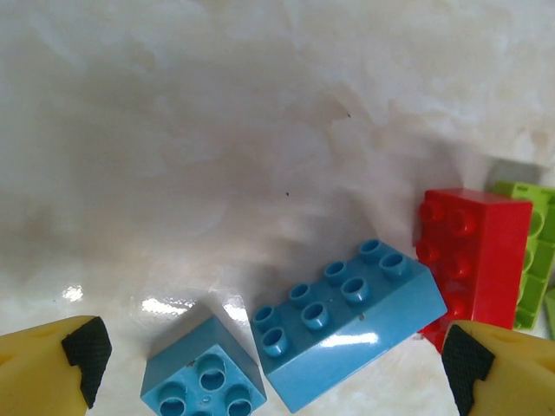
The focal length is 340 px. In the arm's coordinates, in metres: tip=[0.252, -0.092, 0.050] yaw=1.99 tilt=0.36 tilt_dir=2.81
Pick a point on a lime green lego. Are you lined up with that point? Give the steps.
Lime green lego: at (538, 251)
Where the gripper would land: (248, 280)
Error right in the image ~ 0.126 m
Error up in the image ~ 0.005 m
Image right, in the arm's axes = (cos(yaw), sin(yaw)) = (cos(1.99), sin(1.99)) = (-0.407, 0.913)
Image up, in the arm's axes = (-sin(yaw), cos(yaw)) = (-0.913, -0.407)
Move = error right * image right + error up * image up = 0.126 * (-0.407, 0.913) + 0.005 * (-0.913, -0.407) = (-0.056, 0.113) m
Goal = tip + move = (0.252, -0.092) + (-0.056, 0.113) = (0.196, 0.021) m
Distance to move = sqrt((-0.056)**2 + 0.113**2) = 0.126 m
Lined up (within 0.02 m)? 0.126 >= 0.02, so no
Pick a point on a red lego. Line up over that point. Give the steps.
Red lego: at (473, 255)
Where the gripper would land: (248, 280)
Error right in the image ~ 0.075 m
Error up in the image ~ 0.014 m
Image right, in the arm's axes = (cos(yaw), sin(yaw)) = (cos(1.99), sin(1.99)) = (-0.407, 0.913)
Image up, in the arm's axes = (-sin(yaw), cos(yaw)) = (-0.913, -0.407)
Move = error right * image right + error up * image up = 0.075 * (-0.407, 0.913) + 0.014 * (-0.913, -0.407) = (-0.043, 0.063) m
Goal = tip + move = (0.252, -0.092) + (-0.043, 0.063) = (0.209, -0.029) m
Distance to move = sqrt((-0.043)**2 + 0.063**2) = 0.076 m
Lined up to begin with (within 0.02 m)? 0.076 >= 0.02, so no
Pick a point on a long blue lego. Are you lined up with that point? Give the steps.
Long blue lego: at (346, 320)
Where the gripper would land: (248, 280)
Error right in the image ~ 0.026 m
Error up in the image ~ -0.005 m
Image right, in the arm's axes = (cos(yaw), sin(yaw)) = (cos(1.99), sin(1.99)) = (-0.407, 0.913)
Image up, in the arm's axes = (-sin(yaw), cos(yaw)) = (-0.913, -0.407)
Move = error right * image right + error up * image up = 0.026 * (-0.407, 0.913) + (-0.005) * (-0.913, -0.407) = (-0.006, 0.026) m
Goal = tip + move = (0.252, -0.092) + (-0.006, 0.026) = (0.246, -0.066) m
Distance to move = sqrt((-0.006)**2 + 0.026**2) = 0.027 m
Lined up (within 0.02 m)? 0.027 >= 0.02, so no
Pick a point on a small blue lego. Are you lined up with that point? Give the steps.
Small blue lego: at (201, 377)
Where the gripper would land: (248, 280)
Error right in the image ~ -0.020 m
Error up in the image ~ -0.023 m
Image right, in the arm's axes = (cos(yaw), sin(yaw)) = (cos(1.99), sin(1.99)) = (-0.407, 0.913)
Image up, in the arm's axes = (-sin(yaw), cos(yaw)) = (-0.913, -0.407)
Move = error right * image right + error up * image up = -0.020 * (-0.407, 0.913) + (-0.023) * (-0.913, -0.407) = (0.029, -0.009) m
Goal = tip + move = (0.252, -0.092) + (0.029, -0.009) = (0.281, -0.101) m
Distance to move = sqrt(0.029**2 + (-0.009)**2) = 0.030 m
Lined up (within 0.02 m)? 0.030 >= 0.02, so no
